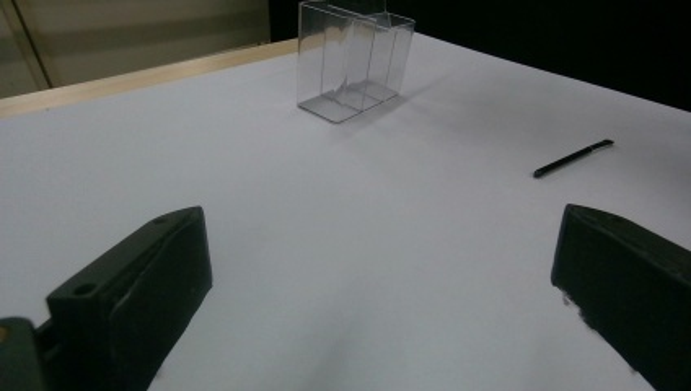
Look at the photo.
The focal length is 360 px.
Work out how far the pen near 572,157 is from the camera's viewpoint. Round it.
35 cm
Length of the straight line joining the pen near 572,157 and the spot at pixel 602,308? Round it.
34 cm
Please compute the straight-line distance between the organizer near 351,62 and the spot at pixel 396,237. Round it.
17 cm
Which is nearer to us in this shot, the spot at pixel 61,139 or the spot at pixel 237,282?
The spot at pixel 237,282
Can you tell how far the organizer near 351,62 is from the camera? Round it.
32 cm
